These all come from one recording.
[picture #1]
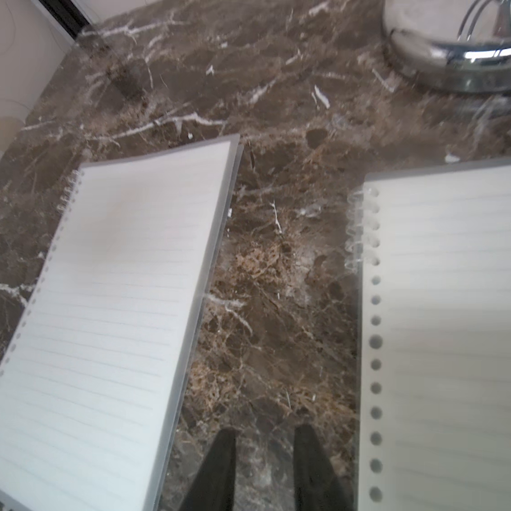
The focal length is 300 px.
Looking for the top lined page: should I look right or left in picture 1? left
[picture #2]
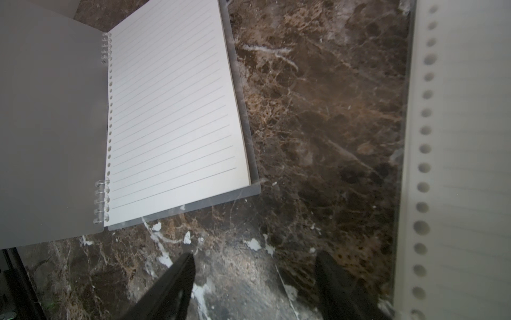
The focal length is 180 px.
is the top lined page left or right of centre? left
